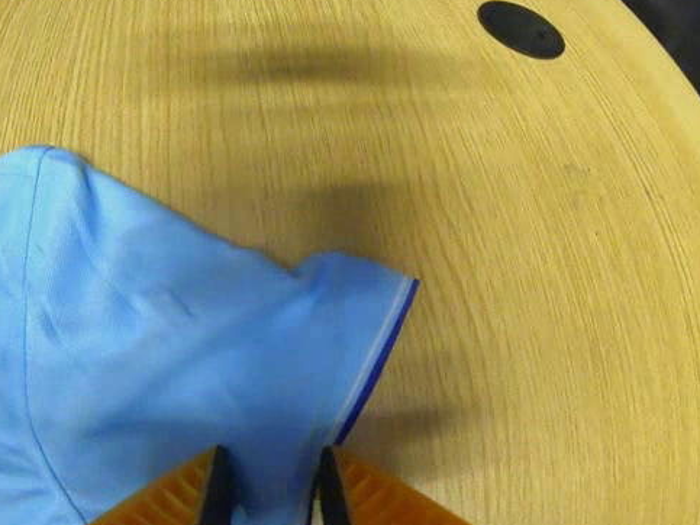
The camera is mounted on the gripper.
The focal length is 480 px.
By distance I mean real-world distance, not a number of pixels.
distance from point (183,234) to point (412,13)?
0.168 m
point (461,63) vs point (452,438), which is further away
point (461,63)
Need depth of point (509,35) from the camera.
0.208 m
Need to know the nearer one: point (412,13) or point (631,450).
point (631,450)
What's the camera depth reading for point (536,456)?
0.145 m
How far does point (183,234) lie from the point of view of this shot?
0.152 m
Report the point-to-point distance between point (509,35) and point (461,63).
0.045 m
